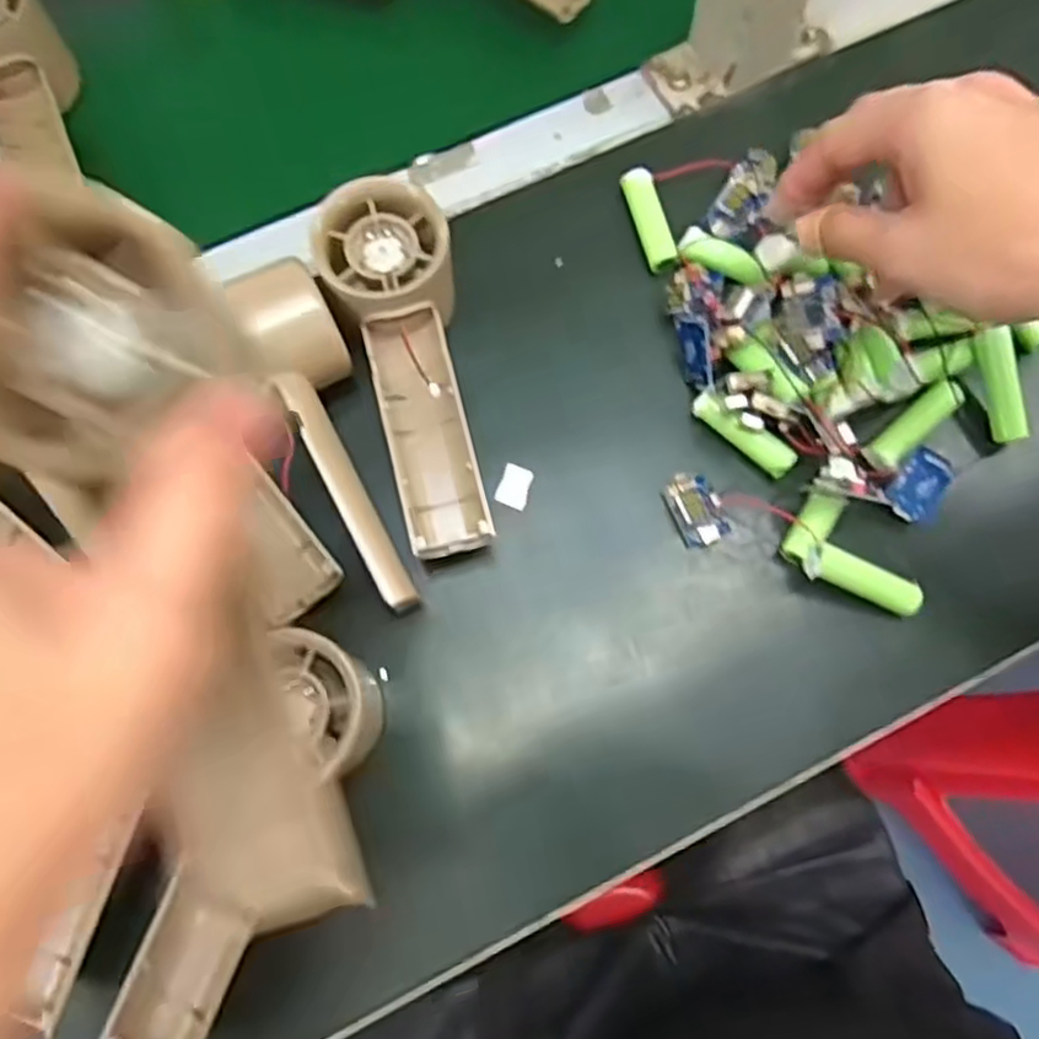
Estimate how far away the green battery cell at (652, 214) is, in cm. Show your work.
Edges: (632, 168), (665, 267)
True size ≈ 5.0 cm
Size in pixels = √((665 − 632)² + (267 − 168)²) = 104 px
Focal length ≈ 800 px
Distance = focal length × true size / size in pixels = 800 × 5.0 / 104 = 38.5 cm
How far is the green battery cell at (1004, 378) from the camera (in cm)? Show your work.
Edges: (989, 327), (1010, 443)
True size ≈ 5.2 cm
Size in pixels = √((1010 − 989)² + (443 − 327)²) = 118 px
Distance = focal length × true size / size in pixels = 800 × 5.2 / 118 = 35.3 cm
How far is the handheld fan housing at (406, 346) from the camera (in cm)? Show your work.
Edges: (356, 179), (483, 548)
True size ≈ 16.8 cm
Size in pixels = √((483 − 356)² + (548 − 179)²) = 390 px
Distance = focal length × true size / size in pixels = 800 × 16.8 / 390 = 34.5 cm
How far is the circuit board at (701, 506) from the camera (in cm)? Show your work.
Edges: (679, 474), (712, 545)
True size ≈ 3.5 cm
Size in pixels = √((712 − 679)² + (545 − 474)²) = 78 px
Distance = focal length × true size / size in pixels = 800 × 3.5 / 78 = 35.9 cm
